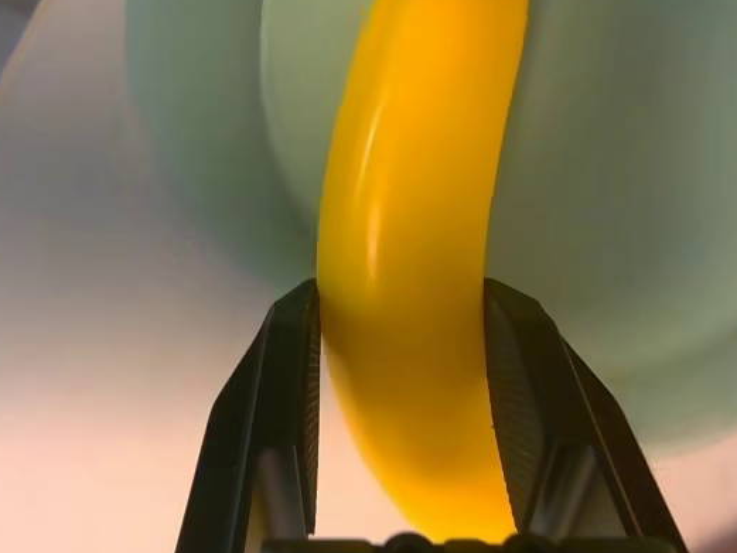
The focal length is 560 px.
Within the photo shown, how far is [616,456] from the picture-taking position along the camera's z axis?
0.081 meters

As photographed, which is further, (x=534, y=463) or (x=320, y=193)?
(x=320, y=193)

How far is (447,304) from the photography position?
11.8cm

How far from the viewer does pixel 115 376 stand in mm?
155

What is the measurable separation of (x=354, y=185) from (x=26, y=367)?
0.110 meters

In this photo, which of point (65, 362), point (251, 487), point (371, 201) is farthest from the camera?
point (65, 362)

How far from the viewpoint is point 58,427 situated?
15.9 cm

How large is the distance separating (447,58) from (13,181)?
4.46 inches

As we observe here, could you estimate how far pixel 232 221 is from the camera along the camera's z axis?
0.146 meters

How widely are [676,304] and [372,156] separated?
0.327 feet

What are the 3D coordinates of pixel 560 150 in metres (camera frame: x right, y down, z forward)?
(0.049, -0.032, 0.141)

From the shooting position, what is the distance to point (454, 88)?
0.108m

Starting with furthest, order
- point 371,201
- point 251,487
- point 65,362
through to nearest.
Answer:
point 65,362 → point 371,201 → point 251,487

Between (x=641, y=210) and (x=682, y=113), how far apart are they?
2.5 centimetres

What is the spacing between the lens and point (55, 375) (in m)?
0.154

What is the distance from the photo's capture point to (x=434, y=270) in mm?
116

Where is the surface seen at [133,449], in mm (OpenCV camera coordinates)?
(-69, 51, 162)

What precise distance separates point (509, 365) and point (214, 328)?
0.275ft

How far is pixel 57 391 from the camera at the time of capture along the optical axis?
0.510 feet

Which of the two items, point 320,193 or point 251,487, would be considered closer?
point 251,487

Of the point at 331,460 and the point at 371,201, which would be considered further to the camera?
the point at 331,460

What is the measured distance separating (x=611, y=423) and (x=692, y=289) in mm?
85

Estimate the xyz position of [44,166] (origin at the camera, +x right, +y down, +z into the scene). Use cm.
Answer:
(-8.3, -2.8, 13.9)
